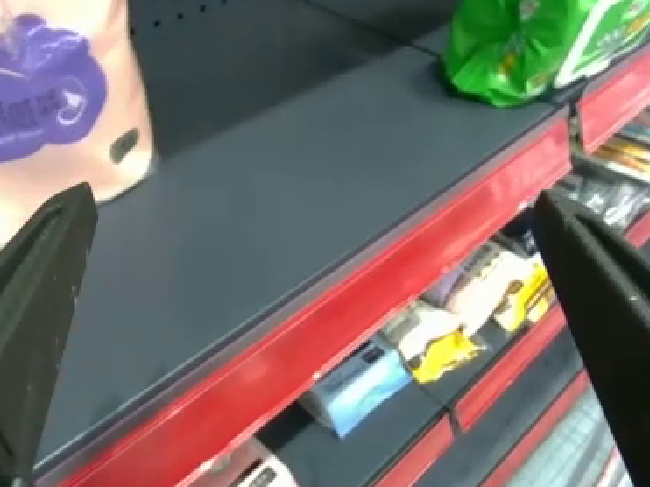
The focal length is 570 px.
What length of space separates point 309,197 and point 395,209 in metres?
0.051

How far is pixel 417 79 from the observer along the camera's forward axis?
46.3 cm

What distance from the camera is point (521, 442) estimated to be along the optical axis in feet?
3.681

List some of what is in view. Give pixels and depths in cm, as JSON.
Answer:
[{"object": "dark grey metal shelf board", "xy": [295, 172], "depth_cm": 36.7}]

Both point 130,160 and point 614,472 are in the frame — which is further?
point 614,472

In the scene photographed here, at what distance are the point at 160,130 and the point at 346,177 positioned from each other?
0.463 feet

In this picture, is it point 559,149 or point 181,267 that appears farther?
point 559,149

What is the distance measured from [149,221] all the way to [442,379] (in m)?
0.534

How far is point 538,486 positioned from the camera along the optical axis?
3.892 ft

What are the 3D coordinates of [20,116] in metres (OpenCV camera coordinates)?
(-0.147, -0.061, 0.265)

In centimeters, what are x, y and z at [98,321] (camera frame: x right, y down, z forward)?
(-11.2, 3.8, 27.7)

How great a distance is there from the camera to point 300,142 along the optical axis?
0.393 metres

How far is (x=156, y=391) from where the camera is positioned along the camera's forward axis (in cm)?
25.0

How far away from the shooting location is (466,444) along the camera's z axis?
43.56 inches

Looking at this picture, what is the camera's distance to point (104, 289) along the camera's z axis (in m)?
0.292

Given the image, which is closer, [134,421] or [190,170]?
[134,421]

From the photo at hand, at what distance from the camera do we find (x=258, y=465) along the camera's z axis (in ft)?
2.039

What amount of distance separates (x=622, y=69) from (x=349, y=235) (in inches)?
11.92
